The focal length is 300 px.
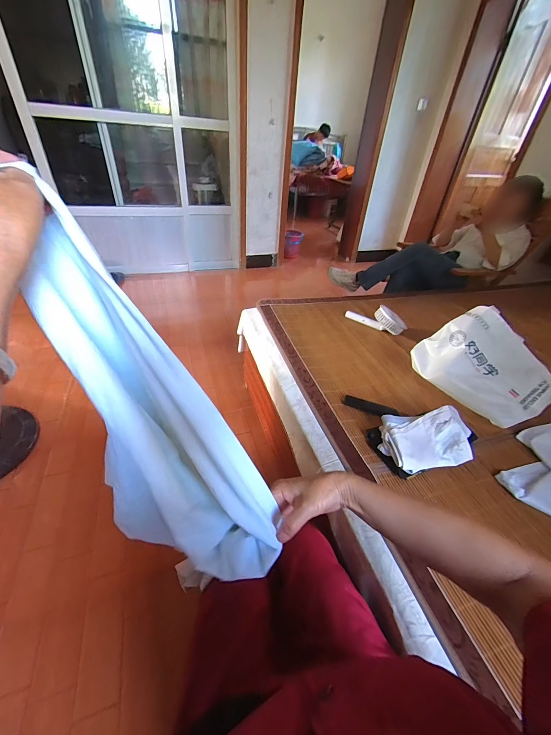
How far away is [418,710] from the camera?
8.73 inches

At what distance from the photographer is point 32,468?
1135 mm

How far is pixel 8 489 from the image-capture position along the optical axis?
104.0 centimetres

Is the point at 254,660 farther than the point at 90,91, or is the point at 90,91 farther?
the point at 90,91

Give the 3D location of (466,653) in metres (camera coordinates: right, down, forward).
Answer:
(0.290, 0.435, 0.453)

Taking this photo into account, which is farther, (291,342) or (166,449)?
(291,342)

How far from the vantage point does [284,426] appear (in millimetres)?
957

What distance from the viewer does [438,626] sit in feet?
1.552

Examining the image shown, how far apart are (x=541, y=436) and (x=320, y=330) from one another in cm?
75.1

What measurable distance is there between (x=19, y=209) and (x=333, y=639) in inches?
25.51

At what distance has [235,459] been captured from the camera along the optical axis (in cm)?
35.0

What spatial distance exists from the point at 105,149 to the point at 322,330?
7.348ft

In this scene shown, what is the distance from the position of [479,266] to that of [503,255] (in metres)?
0.113

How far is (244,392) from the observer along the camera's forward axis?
1541mm

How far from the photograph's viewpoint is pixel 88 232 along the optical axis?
7.296 ft

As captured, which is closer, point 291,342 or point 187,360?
point 291,342

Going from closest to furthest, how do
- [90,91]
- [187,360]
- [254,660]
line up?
1. [254,660]
2. [187,360]
3. [90,91]

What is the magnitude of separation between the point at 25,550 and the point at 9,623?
180 mm

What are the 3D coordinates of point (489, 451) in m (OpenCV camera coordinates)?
(0.542, 0.214, 0.754)

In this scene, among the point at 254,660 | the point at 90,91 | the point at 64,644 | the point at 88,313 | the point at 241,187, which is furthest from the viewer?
the point at 241,187

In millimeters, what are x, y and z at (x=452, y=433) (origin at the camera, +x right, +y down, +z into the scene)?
(419, 156, 704)

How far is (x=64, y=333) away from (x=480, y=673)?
71.5cm

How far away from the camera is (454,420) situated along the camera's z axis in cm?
72.7
